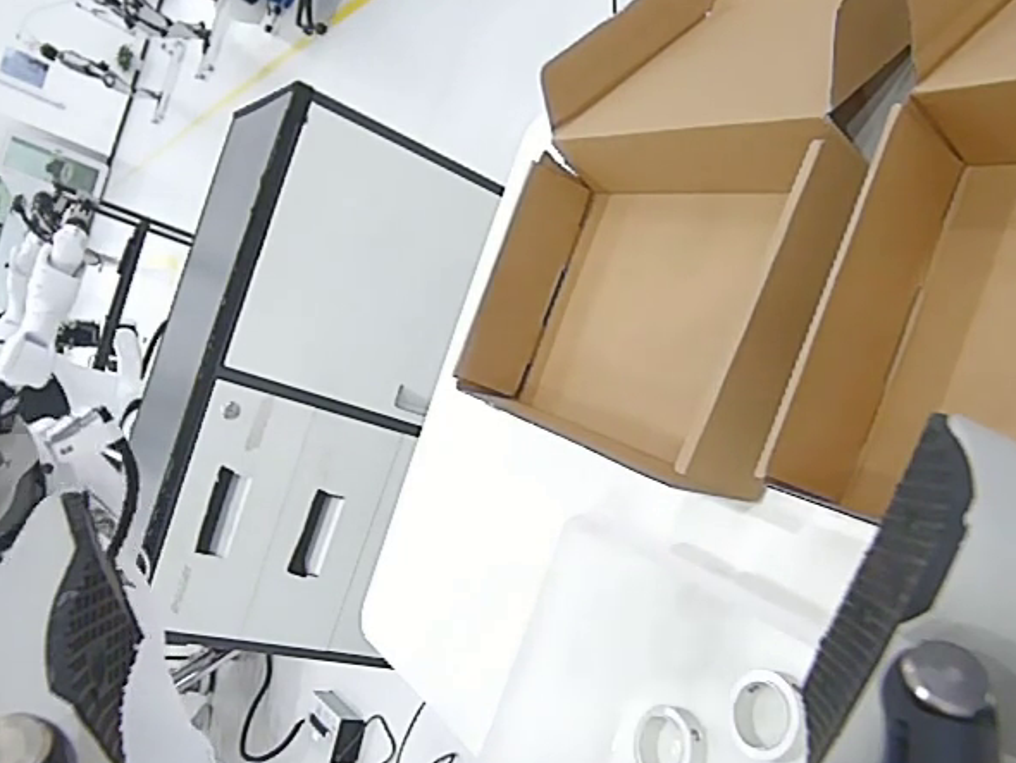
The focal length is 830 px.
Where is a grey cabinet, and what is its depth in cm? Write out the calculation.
Position in the image: (303, 400)
Endpoints: (233, 644), (364, 119)
Apparent size = √((364 - 233)² + (644 - 119)²) = 541 px
Actual size ≈ 70.4 cm
Distance = focal length · actual size / apparent size = 830 · 70.4 / 541 = 108.0 cm
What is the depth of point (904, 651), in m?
0.078
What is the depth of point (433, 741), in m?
2.114
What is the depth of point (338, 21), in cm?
396.4
